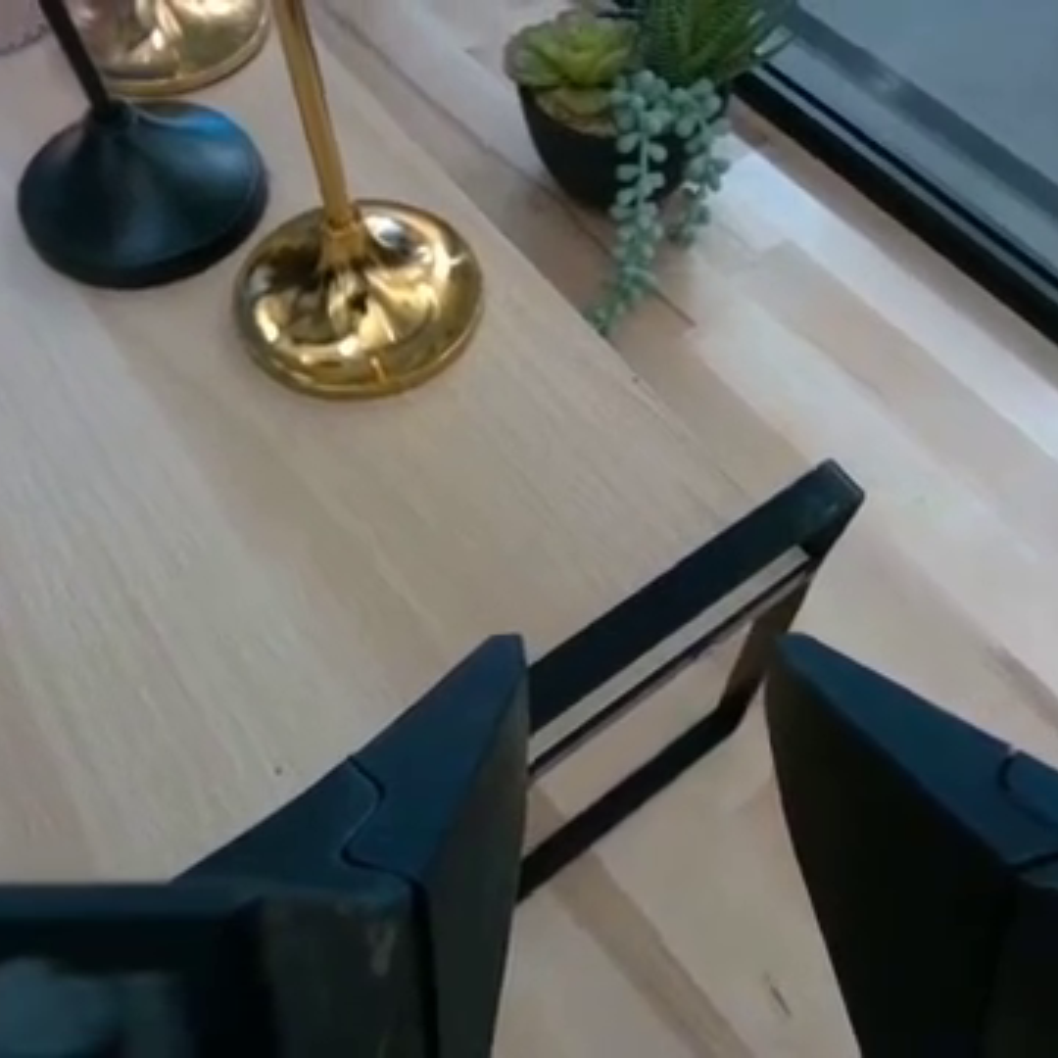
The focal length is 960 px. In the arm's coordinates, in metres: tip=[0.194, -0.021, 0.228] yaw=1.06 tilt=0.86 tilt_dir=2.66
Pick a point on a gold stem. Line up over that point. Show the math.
Gold stem: pixel (336, 216)
Spot straight below the gripper: (630, 923)
Error right in the picture: about -0.072 m
Error up in the picture: about 0.142 m
Picture right, in the arm's axes = (cos(yaw), sin(yaw)) = (cos(1.06), sin(1.06)) = (0.489, 0.872)
Picture up, in the arm's axes = (-sin(yaw), cos(yaw)) = (-0.872, 0.489)
Move = error right * picture right + error up * picture up = -0.072 * (0.489, 0.872) + 0.142 * (-0.872, 0.489) = (-0.159, 0.007) m
Goal = tip + move = (0.194, -0.021) + (-0.159, 0.007) = (0.035, -0.014) m
Length of the move = sqrt((-0.159)^2 + 0.007^2) = 0.159 m
Lined up already (within 0.02 m)? 0.159 >= 0.02, so no
